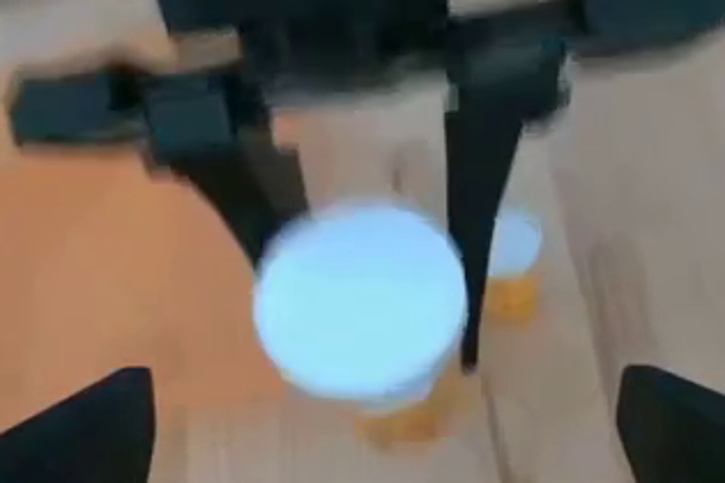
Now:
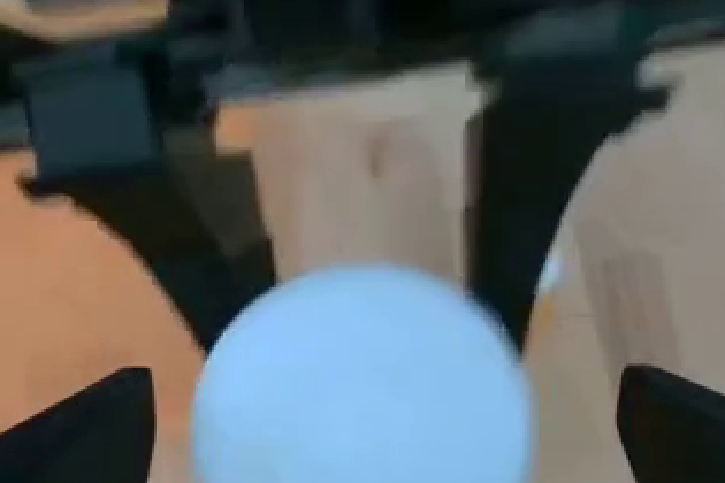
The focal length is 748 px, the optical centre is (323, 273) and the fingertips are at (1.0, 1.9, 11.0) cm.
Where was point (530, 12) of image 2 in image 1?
[483, 46]
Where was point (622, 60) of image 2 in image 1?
[545, 75]
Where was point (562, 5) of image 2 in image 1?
[505, 41]
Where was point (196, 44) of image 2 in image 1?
[257, 68]
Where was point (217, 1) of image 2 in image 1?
[270, 39]
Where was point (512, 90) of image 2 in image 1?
[460, 97]
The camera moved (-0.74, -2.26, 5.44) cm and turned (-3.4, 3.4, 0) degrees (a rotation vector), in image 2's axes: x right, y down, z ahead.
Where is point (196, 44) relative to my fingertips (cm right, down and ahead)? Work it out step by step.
Same point in image 1: (257, 68)
Lens distortion: small
Without the rotation = (257, 68) rotated by (3.4, -3.4, 0) degrees = (210, 18)
Disparity in y = 18 - 44 = -26 px
Pixels from centre = 18 - 273 = -255 px
Depth = (focal length · move down - pixels from centre · move ahead) / disparity = (748 · (-2.26) - (-255) · 5.44) / (-26) = (-1690.48 - (-1387.2)) / (-26) = -303.28 / (-26) = 11.7 cm
Right of the camera = (x - centre x) · depth / focal length = (196 - 323) · 11.7 / 748 = -2.0 cm
Down from the camera = (y - centre y) · depth / focal length = (44 - 273) · 11.7 / 748 = -3.6 cm
From the fingertips = (right, down, depth) - fingertips = (-2.0, -3.6, 11.7) - (1.0, 1.9, 11.0) = (-3.0, -5.5, 0.7) cm
Is that point where the fingertips would close? no
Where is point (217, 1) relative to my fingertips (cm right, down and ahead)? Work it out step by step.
Same point in image 1: (270, 39)
Lens distortion: small
Without the rotation = (270, 39) rotated by (3.4, -3.4, 0) degrees = (224, -12)
Disparity in y = -12 - 1 = -13 px
Pixels from centre = -12 - 273 = -285 px
Depth = (focal length · move down - pixels from centre · move ahead) / disparity = (748 · (-2.26) - (-285) · 5.44) / (-13) = (-1690.48 - (-1550.4)) / (-13) = -140.08 / (-13) = 10.8 cm
Right of the camera = (x - centre x) · depth / focal length = (217 - 323) · 10.8 / 748 = -1.5 cm
Down from the camera = (y - centre y) · depth / focal length = (1 - 273) · 10.8 / 748 = -3.9 cm
From the fingertips = (right, down, depth) - fingertips = (-1.5, -3.9, 10.8) - (1.0, 1.9, 11.0) = (-2.5, -5.8, -0.2) cm
Is that point where the fingertips would close? no
